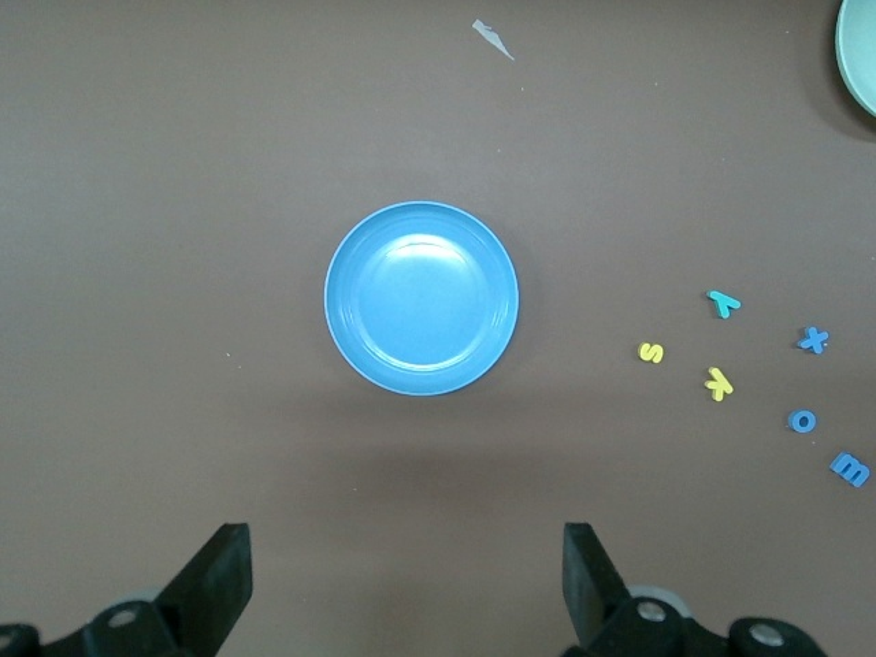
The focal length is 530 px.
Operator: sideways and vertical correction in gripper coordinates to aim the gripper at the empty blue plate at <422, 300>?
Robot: left: 11 millimeters / up: 63 millimeters
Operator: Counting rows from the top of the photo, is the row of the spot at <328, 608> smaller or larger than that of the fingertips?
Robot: larger
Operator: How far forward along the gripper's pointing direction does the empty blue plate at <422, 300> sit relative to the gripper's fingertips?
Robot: 399 millimeters
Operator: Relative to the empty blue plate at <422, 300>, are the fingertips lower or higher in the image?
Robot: lower
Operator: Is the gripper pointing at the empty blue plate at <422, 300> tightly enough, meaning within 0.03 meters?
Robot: no
